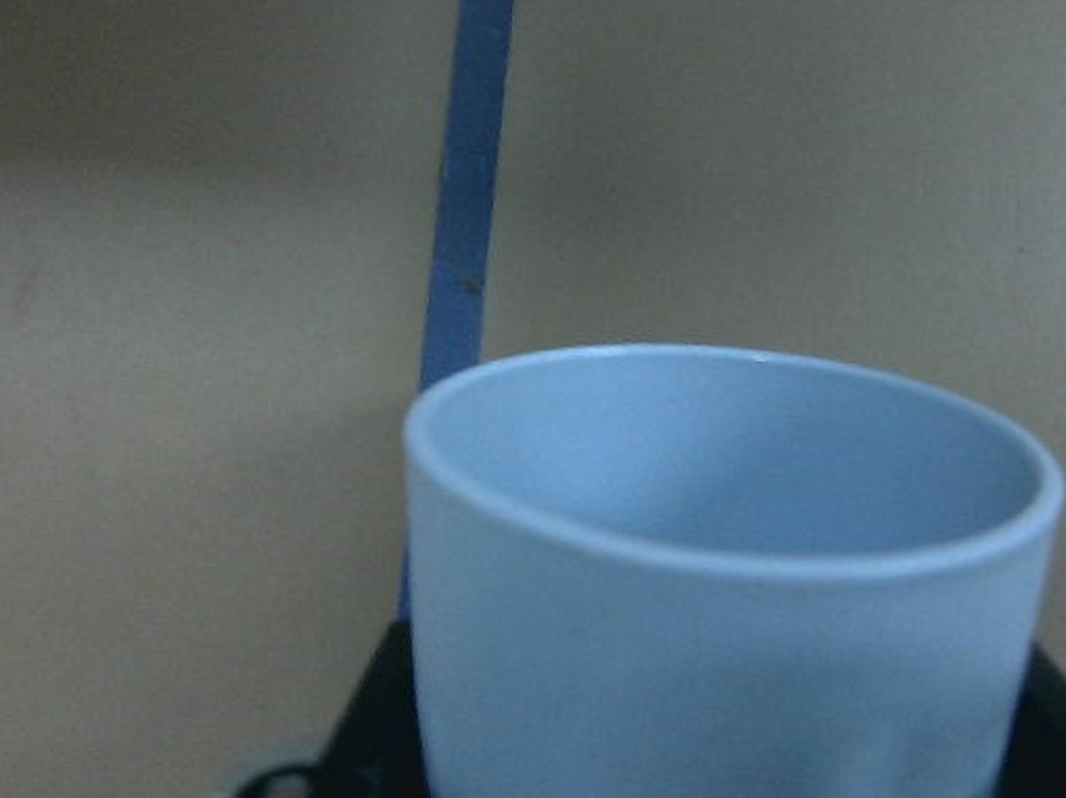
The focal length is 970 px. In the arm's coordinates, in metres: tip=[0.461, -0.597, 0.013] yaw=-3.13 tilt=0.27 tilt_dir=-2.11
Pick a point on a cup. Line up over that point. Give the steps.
Cup: at (724, 590)
Spot straight below the gripper: (695, 649)
Offset right in the image ≈ -0.007 m (measured in the arm's xy plane; from this camera angle, the point appears right of the landing spot)
Offset up in the image ≈ 0.019 m
Image right, in the arm's axes = (cos(yaw), sin(yaw)) = (cos(-3.13), sin(-3.13)) = (-1.000, -0.012)
Image up, in the arm's axes = (-sin(yaw), cos(yaw)) = (0.012, -1.000)
Move = offset right · image right + offset up · image up = -0.007 · (-1.000, -0.012) + 0.019 · (0.012, -1.000) = (0.007, -0.019) m
Target = tip + move = (0.461, -0.597) + (0.007, -0.019) = (0.468, -0.616) m
Distance to move = √(0.007² + (-0.019)²) = 0.02025 m
Lined up before the move (within 0.02 m)? 0.02025 ≥ 0.02, so no
